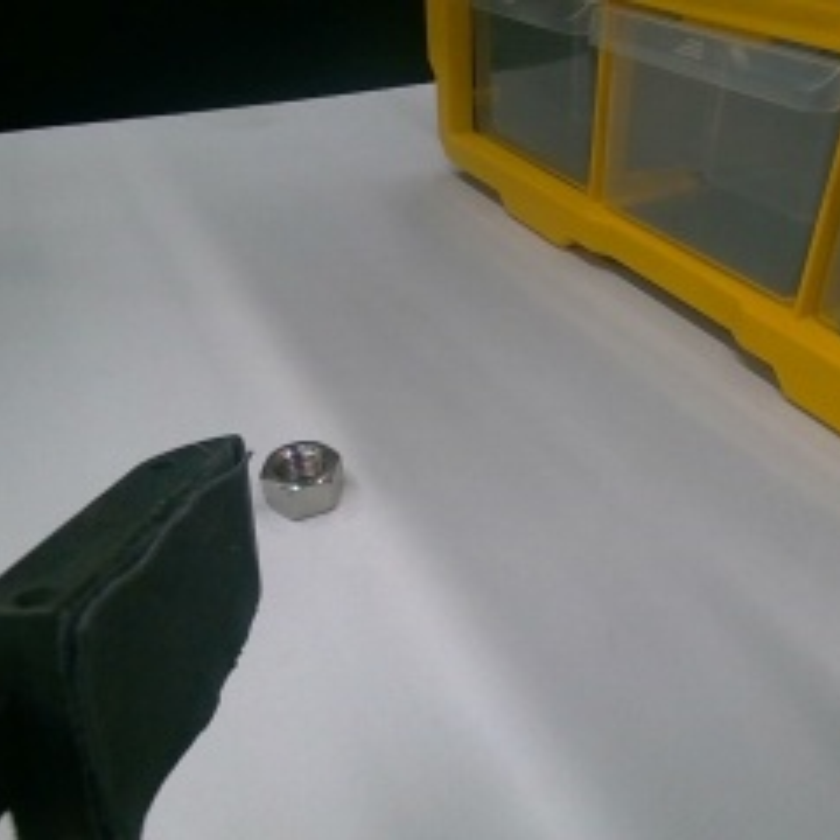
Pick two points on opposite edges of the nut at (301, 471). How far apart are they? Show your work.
True size ≈ 2.2 cm
Edges: (301, 442), (301, 519)
Apparent size = 519 − 442 = 77 px
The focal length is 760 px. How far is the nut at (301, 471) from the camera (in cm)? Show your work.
Depth = focal length × true size / apparent size = 760 × 2.2 / 77 = 21.7 cm
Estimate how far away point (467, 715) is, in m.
0.169
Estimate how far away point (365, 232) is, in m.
0.371
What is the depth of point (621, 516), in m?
0.221
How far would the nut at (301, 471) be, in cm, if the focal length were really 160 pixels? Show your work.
Depth = focal length × true size / apparent size = 160 × 2.2 / 77 = 4.6 cm
